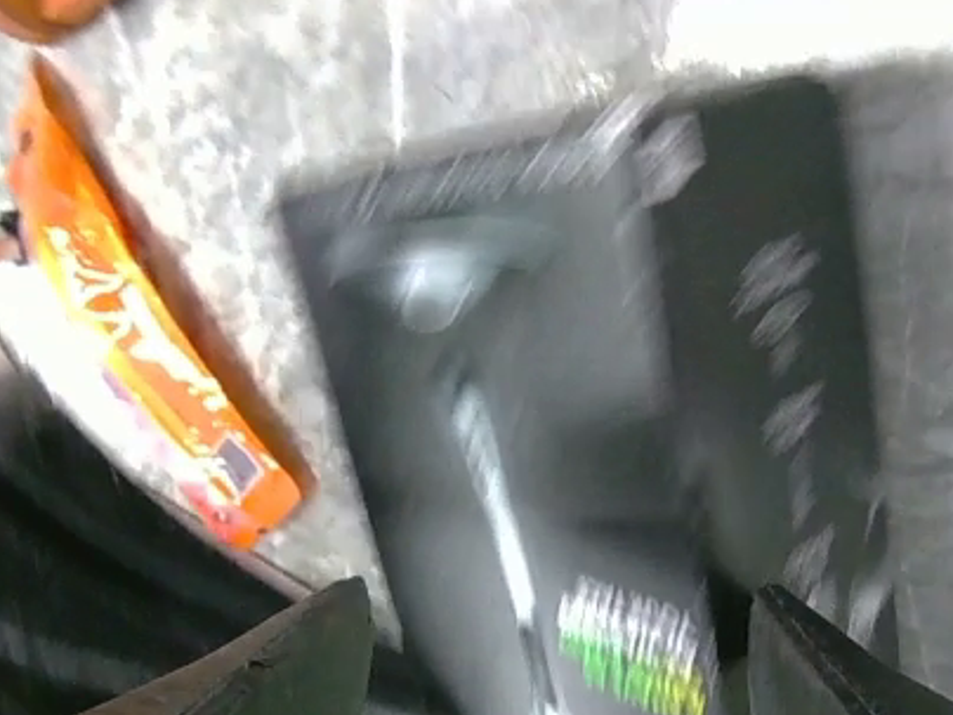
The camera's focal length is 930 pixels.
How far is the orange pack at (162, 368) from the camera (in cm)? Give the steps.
True span ≈ 18.5 cm
Endpoints: (14, 123), (261, 531)
Span in pixels = √((261 − 14)² + (531 − 123)²) = 477 px
Distance from the camera = focal length × true span / span in pixels = 930 × 18.5 / 477 = 36.1 cm
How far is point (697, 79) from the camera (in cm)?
17.5
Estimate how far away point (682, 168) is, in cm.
12.8
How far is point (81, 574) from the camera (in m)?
0.188
